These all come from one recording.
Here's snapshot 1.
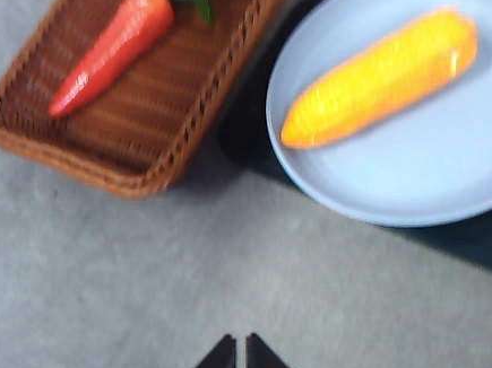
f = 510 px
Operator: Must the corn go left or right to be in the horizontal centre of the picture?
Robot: Left
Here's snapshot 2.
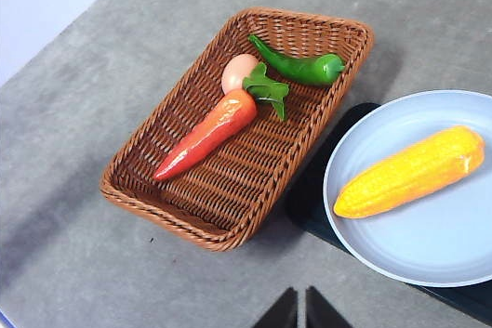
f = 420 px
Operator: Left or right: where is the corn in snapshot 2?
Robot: Right
